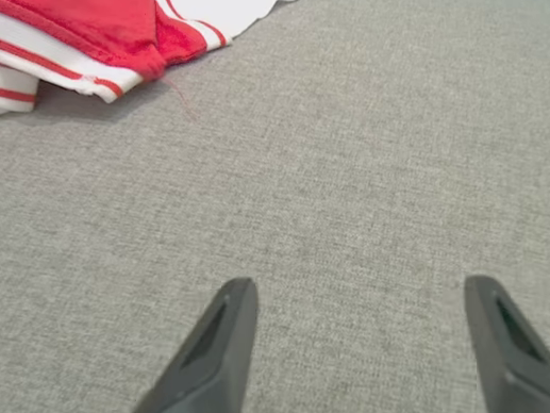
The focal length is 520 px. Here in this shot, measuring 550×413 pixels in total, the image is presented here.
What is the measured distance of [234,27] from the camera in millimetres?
282

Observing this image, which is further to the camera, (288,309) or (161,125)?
(161,125)

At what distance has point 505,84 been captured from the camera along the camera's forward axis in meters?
0.24

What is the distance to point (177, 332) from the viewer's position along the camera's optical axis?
159 millimetres

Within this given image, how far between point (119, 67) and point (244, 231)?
0.302ft

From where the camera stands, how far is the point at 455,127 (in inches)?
8.63

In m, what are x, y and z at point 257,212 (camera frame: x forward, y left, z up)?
(0.188, 0.006, -0.002)

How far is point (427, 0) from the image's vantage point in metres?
0.33

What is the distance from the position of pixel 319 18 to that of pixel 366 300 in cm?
19.2

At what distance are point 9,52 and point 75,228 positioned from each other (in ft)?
0.24

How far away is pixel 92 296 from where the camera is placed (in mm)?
170

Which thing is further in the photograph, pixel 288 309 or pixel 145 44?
pixel 145 44

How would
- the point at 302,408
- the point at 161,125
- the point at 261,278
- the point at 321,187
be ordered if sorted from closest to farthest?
the point at 302,408 < the point at 261,278 < the point at 321,187 < the point at 161,125

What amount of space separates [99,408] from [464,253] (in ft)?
0.38

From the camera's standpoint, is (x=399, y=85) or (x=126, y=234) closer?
(x=126, y=234)

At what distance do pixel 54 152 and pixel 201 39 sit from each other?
87 mm

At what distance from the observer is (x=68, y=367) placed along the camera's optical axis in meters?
0.15

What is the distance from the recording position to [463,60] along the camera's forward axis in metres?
0.26

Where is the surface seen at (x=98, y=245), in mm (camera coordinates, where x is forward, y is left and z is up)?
(183, 56, -13)

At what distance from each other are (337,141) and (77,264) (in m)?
0.10

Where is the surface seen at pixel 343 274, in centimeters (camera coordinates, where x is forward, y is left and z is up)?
(16.8, -2.1, -2.2)

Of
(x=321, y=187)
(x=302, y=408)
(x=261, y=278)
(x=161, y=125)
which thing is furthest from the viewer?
(x=161, y=125)

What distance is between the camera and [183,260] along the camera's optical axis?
0.18 meters
